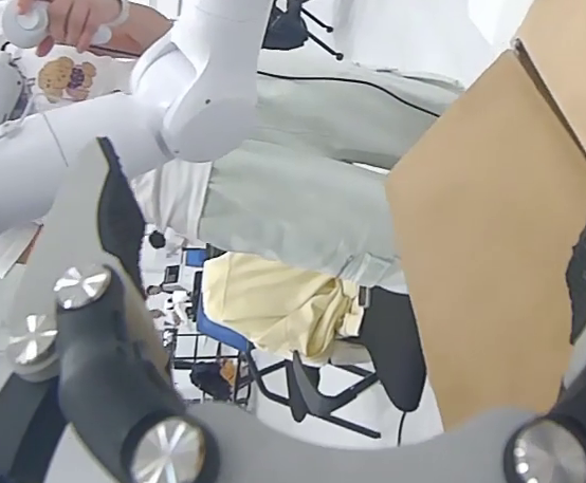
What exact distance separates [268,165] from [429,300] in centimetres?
53.6

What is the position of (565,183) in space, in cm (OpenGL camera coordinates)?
(11.6, 2.2, -20.4)

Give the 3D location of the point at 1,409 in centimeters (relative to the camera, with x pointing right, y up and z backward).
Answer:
(-4.3, -2.4, -8.8)

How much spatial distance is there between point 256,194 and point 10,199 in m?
0.351

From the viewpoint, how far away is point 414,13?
2.074 m

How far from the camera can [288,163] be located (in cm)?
77.9

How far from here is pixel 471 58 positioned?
5.350 feet

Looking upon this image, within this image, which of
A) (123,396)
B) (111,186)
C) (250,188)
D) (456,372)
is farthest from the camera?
(250,188)

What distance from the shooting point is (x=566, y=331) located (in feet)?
0.638

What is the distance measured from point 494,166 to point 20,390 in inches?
8.58

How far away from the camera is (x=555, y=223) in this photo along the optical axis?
0.206 meters

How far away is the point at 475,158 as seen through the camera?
10.20 inches

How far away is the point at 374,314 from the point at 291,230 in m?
0.521

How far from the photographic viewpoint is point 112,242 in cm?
10.2

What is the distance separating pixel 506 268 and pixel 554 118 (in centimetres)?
7.3

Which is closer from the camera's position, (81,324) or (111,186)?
(81,324)

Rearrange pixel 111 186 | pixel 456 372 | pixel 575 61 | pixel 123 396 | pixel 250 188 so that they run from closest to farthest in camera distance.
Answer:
1. pixel 123 396
2. pixel 111 186
3. pixel 575 61
4. pixel 456 372
5. pixel 250 188

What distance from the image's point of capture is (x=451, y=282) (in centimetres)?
25.7

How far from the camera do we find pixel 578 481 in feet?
0.188

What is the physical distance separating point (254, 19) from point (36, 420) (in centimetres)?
39.6

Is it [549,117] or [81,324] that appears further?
[549,117]

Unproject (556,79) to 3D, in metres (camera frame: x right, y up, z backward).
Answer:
(0.116, 0.069, -0.202)

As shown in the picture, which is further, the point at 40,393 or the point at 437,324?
the point at 437,324
